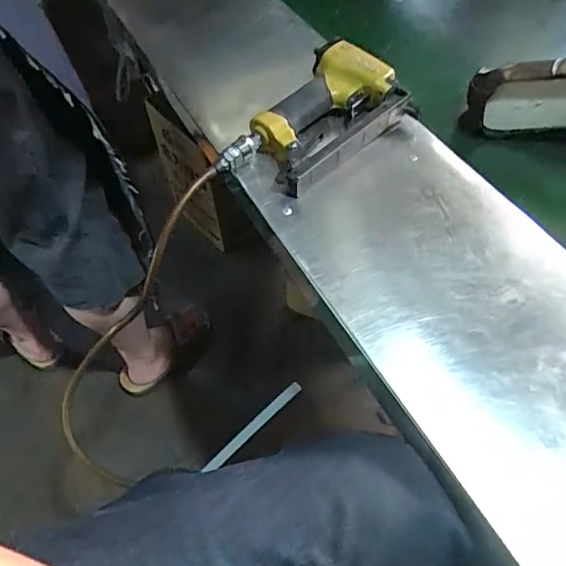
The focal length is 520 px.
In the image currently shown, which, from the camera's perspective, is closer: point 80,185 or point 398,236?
point 398,236

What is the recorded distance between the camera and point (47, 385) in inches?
45.61

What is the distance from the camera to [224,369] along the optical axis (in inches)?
48.85

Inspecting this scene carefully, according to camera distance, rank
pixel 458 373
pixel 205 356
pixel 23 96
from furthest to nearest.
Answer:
pixel 205 356, pixel 23 96, pixel 458 373

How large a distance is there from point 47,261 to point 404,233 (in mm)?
582

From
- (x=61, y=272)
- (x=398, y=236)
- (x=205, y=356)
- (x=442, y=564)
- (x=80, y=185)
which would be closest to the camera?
(x=442, y=564)

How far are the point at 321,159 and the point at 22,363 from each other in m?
0.949

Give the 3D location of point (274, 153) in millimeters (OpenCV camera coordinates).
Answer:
(-9, -142, 574)

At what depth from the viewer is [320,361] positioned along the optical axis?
1.245m

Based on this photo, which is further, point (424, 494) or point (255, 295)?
point (255, 295)

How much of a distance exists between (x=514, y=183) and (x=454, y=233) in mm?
244

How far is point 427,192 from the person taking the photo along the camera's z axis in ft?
1.759

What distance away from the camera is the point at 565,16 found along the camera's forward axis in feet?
5.237

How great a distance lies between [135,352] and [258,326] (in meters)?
0.309

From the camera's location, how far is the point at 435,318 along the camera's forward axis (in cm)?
45.0

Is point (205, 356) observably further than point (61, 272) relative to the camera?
Yes

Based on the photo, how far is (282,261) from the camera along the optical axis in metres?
1.239

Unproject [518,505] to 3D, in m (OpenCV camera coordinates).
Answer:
(0.167, 0.158, 0.371)

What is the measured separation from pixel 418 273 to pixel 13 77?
501 millimetres

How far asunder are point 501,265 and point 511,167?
9.60 inches

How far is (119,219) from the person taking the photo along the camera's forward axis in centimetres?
81.1

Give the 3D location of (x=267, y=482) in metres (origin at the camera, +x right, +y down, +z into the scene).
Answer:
(-0.012, 0.152, 0.400)

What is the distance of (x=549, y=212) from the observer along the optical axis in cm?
71.3
